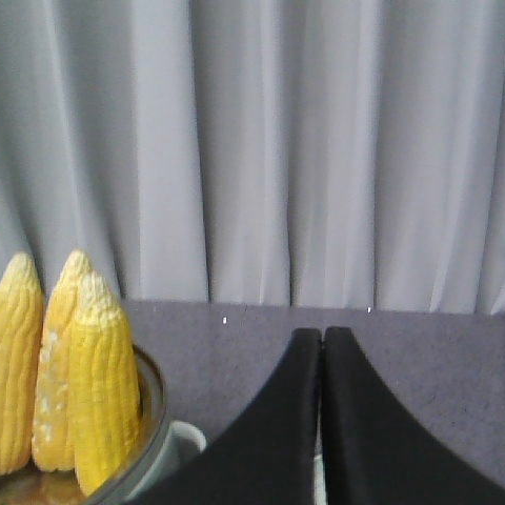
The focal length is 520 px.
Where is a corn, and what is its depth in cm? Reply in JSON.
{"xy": [15, 305], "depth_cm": 43.3}
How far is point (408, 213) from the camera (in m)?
0.752
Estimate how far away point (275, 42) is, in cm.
64.0
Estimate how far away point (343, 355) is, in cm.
10.1
